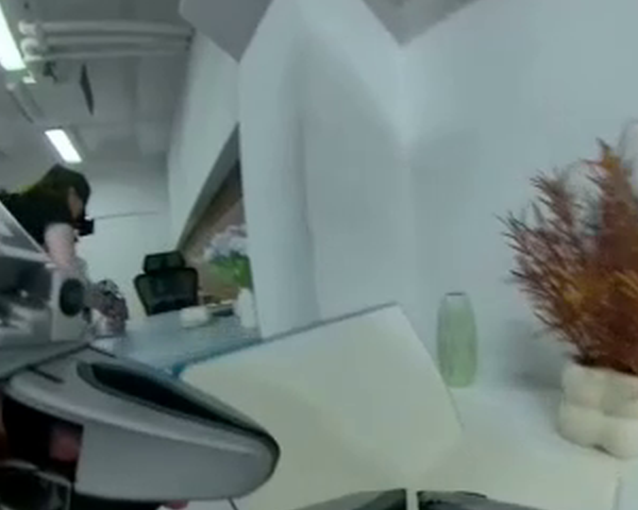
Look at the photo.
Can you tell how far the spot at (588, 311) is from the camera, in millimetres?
About 188 mm.
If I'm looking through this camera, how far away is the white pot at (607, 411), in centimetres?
Approximately 16.8 cm.
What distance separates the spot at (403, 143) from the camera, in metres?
Maybe 0.539 m.
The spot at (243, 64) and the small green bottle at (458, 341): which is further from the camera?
The spot at (243, 64) is farther.
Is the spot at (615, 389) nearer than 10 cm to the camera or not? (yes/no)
no
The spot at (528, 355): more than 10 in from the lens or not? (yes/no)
yes
